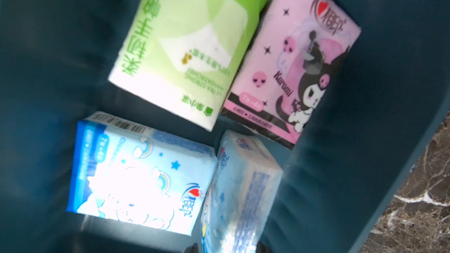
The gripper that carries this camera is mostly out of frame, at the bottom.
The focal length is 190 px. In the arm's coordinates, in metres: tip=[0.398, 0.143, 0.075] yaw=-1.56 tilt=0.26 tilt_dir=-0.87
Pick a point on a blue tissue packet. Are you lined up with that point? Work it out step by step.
Blue tissue packet: at (136, 174)
Spot straight below the gripper: (223, 242)
Gap right in the image ≈ -0.045 m
Gap up in the image ≈ 0.029 m
Image right, in the arm's axes = (cos(yaw), sin(yaw)) = (cos(-1.56), sin(-1.56)) = (0.011, -1.000)
Image up, in the arm's axes = (-sin(yaw), cos(yaw)) = (1.000, 0.011)
Move = gap right × image right + gap up × image up = -0.045 × (0.011, -1.000) + 0.029 × (1.000, 0.011) = (0.029, 0.045) m
Goal = tip + move = (0.398, 0.143) + (0.029, 0.045) = (0.427, 0.188) m
Length of the move = √(0.029² + 0.045²) = 0.054 m
Lined up (within 0.02 m)? 0.054 ≥ 0.02, so no
